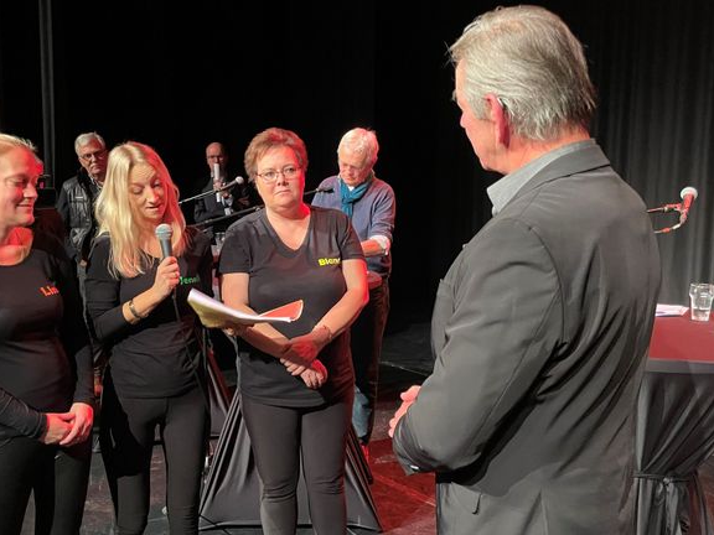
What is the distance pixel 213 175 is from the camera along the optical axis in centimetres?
571

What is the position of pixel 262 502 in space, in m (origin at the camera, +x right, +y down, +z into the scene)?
(-0.30, 0.75, 2.39)

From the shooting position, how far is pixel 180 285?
2.30 meters

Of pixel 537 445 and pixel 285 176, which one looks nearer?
pixel 537 445

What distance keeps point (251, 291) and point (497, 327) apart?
1419 millimetres

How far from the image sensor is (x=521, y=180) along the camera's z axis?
3.75 feet

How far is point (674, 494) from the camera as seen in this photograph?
231 cm

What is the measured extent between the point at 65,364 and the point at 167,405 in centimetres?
35

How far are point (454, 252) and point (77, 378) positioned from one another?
655 cm

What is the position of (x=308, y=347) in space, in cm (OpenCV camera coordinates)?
(-15, 24, 230)

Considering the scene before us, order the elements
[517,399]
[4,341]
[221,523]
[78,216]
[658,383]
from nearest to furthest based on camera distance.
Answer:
[517,399], [4,341], [658,383], [221,523], [78,216]

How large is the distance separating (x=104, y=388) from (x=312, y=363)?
0.64 metres

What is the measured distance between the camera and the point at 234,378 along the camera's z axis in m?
5.41

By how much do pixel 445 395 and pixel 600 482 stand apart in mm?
288

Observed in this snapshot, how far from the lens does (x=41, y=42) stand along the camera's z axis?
5.12 metres

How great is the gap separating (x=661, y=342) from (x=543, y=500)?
4.41 feet

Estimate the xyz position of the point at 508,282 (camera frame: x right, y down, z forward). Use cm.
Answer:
(21, 2, 104)

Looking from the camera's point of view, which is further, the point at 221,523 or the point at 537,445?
the point at 221,523

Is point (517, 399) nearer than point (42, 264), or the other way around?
point (517, 399)

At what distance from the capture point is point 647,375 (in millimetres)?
2187

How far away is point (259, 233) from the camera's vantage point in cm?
240

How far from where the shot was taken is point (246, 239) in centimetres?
240

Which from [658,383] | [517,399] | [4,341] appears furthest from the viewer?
[658,383]
